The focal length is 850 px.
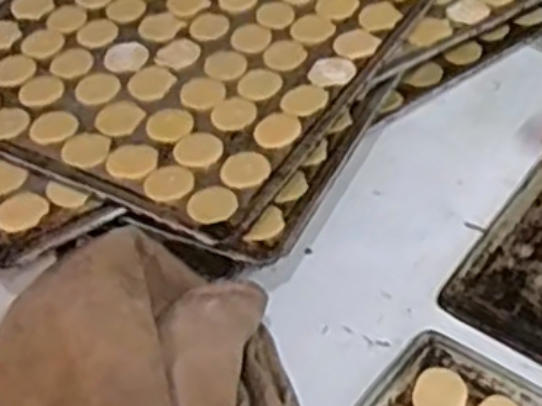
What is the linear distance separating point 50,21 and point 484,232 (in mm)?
384

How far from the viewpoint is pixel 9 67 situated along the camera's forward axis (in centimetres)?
66.0

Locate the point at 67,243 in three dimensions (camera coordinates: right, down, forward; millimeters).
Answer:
(-125, 25, 545)

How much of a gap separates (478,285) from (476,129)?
14.8cm

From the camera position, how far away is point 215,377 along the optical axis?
1.503 feet

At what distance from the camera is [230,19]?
667mm

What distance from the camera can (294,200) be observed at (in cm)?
54.3

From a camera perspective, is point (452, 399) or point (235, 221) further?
point (235, 221)

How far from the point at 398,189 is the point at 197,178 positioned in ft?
0.473

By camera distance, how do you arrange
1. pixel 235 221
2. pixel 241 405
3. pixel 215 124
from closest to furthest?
1. pixel 241 405
2. pixel 235 221
3. pixel 215 124

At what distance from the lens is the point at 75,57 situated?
2.165 ft

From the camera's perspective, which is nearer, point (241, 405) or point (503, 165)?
point (241, 405)

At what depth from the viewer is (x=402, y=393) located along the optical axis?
47.2 centimetres

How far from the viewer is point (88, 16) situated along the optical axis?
0.696 metres

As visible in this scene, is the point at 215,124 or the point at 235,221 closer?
the point at 235,221

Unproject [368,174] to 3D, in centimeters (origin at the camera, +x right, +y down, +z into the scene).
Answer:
(7.1, -2.0, 60.6)

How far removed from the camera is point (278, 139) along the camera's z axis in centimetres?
56.5

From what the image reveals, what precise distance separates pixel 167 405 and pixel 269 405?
2.15 inches

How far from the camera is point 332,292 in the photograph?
0.539 meters

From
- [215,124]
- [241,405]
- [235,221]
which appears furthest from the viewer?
[215,124]

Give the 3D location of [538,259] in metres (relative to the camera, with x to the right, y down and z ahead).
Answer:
(0.172, 0.036, 0.530)

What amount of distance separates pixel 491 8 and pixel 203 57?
22.3 centimetres

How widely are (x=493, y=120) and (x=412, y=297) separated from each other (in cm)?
17.1
